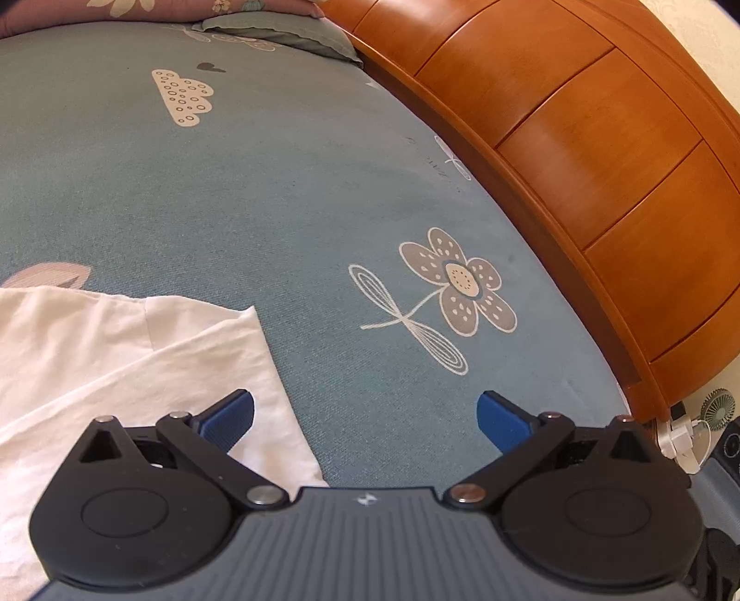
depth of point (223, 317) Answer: roughly 178 millimetres
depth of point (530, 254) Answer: roughly 558 millimetres
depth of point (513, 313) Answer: roughly 391 millimetres
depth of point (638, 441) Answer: roughly 68 millimetres
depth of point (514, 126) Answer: roughly 556 millimetres
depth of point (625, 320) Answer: roughly 514 millimetres
